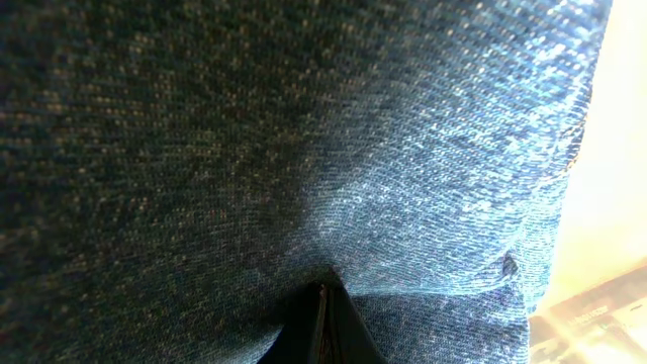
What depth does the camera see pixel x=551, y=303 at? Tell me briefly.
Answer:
Roughly 342 mm from the viewpoint.
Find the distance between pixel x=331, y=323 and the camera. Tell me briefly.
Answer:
Roughly 71 mm from the viewpoint.
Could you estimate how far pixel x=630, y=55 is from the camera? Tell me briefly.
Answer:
The depth is 196 mm.
